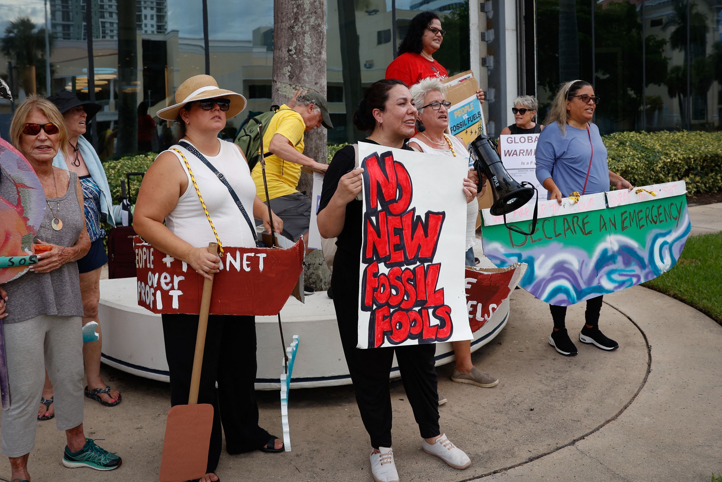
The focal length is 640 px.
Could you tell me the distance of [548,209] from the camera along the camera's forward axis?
4.45 metres

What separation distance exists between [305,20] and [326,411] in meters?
3.02

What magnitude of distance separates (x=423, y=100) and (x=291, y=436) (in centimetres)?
201

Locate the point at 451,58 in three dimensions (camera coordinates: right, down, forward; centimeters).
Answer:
(180, -362, 1281)

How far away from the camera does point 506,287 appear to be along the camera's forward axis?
4.08m

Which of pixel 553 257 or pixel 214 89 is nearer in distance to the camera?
pixel 214 89

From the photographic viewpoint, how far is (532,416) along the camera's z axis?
3788 millimetres

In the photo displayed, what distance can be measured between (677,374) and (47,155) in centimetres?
404

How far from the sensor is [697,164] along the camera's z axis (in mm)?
12401

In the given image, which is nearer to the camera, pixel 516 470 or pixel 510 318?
pixel 516 470

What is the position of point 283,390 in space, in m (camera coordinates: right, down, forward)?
(-0.39, 0.76, 3.28)

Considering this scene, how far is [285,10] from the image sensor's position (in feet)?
16.8

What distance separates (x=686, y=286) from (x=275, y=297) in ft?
15.7

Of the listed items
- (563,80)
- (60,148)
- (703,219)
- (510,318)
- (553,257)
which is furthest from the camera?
(563,80)

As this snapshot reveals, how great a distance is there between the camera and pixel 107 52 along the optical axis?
9870 millimetres

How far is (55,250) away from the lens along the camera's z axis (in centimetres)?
298

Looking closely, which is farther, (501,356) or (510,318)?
(510,318)

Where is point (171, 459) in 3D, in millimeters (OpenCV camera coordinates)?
(-866, 1000, 2954)

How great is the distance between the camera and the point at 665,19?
1682 centimetres

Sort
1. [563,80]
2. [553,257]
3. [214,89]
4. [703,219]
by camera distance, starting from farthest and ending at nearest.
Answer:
[563,80], [703,219], [553,257], [214,89]

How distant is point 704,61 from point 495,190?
725 inches

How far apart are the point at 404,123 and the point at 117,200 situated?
5.99 m

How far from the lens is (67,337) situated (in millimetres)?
3123
